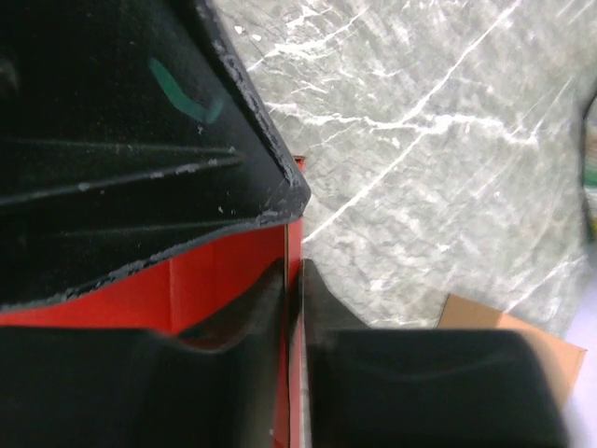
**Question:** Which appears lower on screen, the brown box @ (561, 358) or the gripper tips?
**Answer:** the brown box @ (561, 358)

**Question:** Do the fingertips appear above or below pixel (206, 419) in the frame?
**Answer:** above

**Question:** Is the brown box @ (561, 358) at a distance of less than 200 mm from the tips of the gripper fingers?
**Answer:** yes

